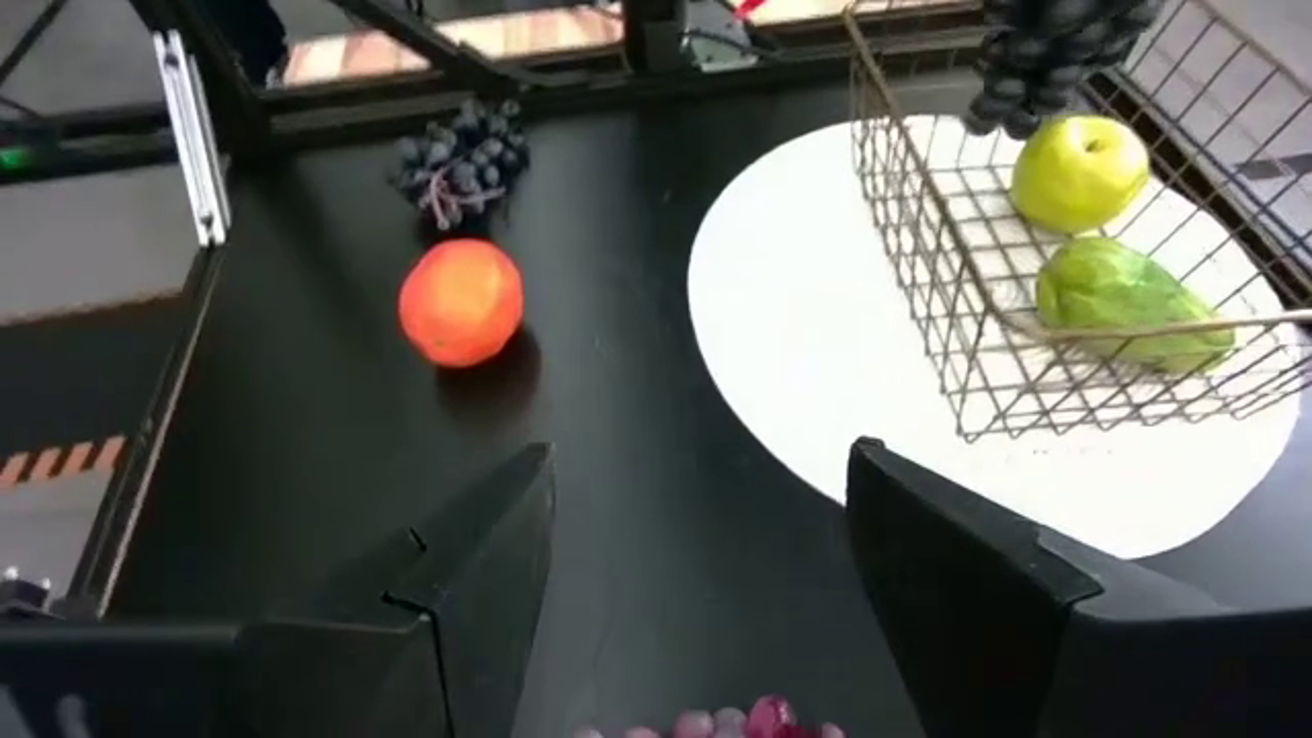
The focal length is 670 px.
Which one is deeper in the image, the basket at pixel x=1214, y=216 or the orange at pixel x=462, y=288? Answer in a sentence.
Comparing how far the orange at pixel x=462, y=288 and the basket at pixel x=1214, y=216 are from the camera, the farther is the basket.
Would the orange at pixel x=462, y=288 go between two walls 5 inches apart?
yes
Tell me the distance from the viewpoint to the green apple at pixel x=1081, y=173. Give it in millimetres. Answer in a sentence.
Looking through the camera, the green apple at pixel x=1081, y=173 is about 406 millimetres away.
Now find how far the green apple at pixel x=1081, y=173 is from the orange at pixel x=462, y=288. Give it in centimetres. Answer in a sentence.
The green apple at pixel x=1081, y=173 lies at a distance from the orange at pixel x=462, y=288 of about 38.0 centimetres.
